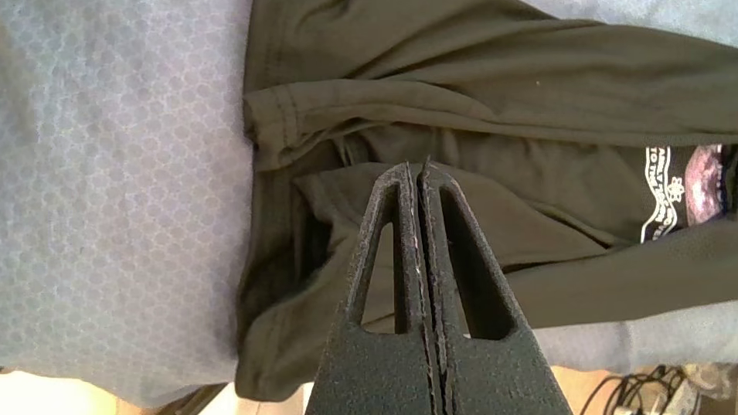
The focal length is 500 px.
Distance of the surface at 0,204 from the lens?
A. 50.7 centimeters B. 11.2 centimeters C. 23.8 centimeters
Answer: C
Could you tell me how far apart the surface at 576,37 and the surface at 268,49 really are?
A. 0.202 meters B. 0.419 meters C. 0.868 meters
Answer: A
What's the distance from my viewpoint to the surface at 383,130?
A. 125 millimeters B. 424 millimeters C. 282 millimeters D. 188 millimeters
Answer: C
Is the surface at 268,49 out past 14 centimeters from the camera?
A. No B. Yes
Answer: B
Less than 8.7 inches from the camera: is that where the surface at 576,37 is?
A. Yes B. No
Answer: B
